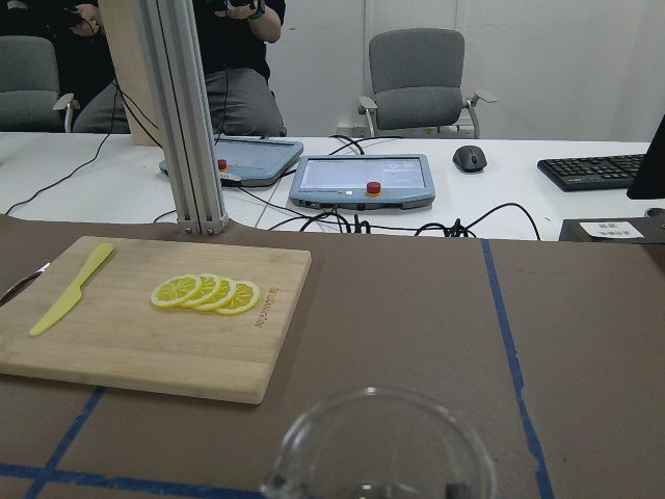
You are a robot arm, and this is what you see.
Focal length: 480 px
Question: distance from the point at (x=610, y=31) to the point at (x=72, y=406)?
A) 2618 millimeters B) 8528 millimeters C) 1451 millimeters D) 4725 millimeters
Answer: A

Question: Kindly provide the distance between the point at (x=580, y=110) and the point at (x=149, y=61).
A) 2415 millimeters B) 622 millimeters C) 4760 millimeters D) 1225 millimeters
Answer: A

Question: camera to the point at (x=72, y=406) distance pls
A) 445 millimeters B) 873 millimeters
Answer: A

